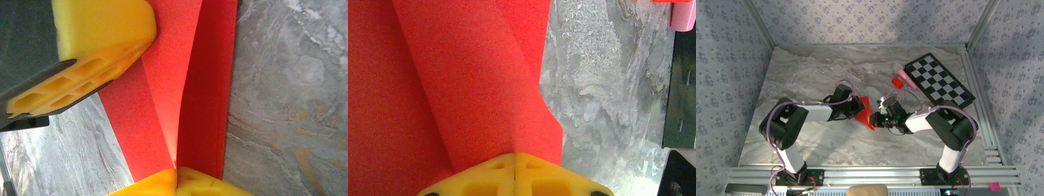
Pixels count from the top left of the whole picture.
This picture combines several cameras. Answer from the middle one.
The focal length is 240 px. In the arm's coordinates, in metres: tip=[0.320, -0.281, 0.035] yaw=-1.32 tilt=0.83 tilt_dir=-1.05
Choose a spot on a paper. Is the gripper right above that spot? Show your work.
Paper: at (432, 50)
Going straight down, the gripper lands at: (489, 153)
Error right in the picture ≈ -0.027 m
Error up in the picture ≈ 0.047 m
Picture right, in the arm's axes = (cos(yaw), sin(yaw)) = (cos(-1.32), sin(-1.32)) = (0.248, -0.969)
Picture up, in the arm's axes = (-sin(yaw), cos(yaw)) = (0.969, 0.248)
Move = error right · picture right + error up · picture up = -0.027 · (0.248, -0.969) + 0.047 · (0.969, 0.248) = (0.039, 0.038) m
New position = tip + move = (0.320, -0.281) + (0.039, 0.038) = (0.359, -0.243) m
Length of the move = √(0.039² + 0.038²) = 0.054 m
Lined up (within 0.02 m)? 0.054 ≥ 0.02, so no
